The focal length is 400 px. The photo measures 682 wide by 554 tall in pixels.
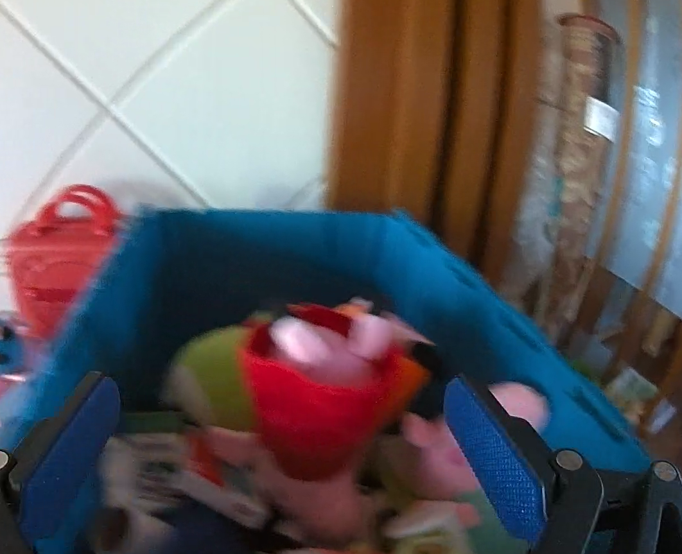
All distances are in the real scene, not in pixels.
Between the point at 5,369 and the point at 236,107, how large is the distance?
625 mm

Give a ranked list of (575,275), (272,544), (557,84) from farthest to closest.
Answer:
(575,275) > (557,84) > (272,544)

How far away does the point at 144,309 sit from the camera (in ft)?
1.404

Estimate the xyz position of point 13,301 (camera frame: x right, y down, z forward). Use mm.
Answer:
(-723, 66, 661)

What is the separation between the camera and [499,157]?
2.669ft

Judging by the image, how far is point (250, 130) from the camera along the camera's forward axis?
731 millimetres

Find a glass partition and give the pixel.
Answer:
[675,142]

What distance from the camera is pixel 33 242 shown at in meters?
0.523

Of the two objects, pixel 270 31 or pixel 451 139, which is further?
pixel 451 139

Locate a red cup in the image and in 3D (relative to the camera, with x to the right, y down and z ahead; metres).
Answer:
(309, 405), at (-0.017, 0.079, 0.234)

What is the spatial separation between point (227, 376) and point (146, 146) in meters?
0.540

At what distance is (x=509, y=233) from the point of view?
91.6 centimetres

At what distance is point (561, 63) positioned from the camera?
81.5 centimetres

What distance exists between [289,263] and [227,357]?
0.259 meters

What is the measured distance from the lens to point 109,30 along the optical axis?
53.4cm

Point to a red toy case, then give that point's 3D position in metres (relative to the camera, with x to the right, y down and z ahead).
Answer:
(52, 264), at (-0.480, -0.017, 0.539)

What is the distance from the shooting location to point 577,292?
1.078 metres

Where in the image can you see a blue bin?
(277,257)

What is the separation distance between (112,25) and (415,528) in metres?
0.840

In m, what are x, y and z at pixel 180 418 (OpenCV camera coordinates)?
(-0.142, 0.132, 0.323)

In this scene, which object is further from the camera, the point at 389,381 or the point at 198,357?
the point at 198,357
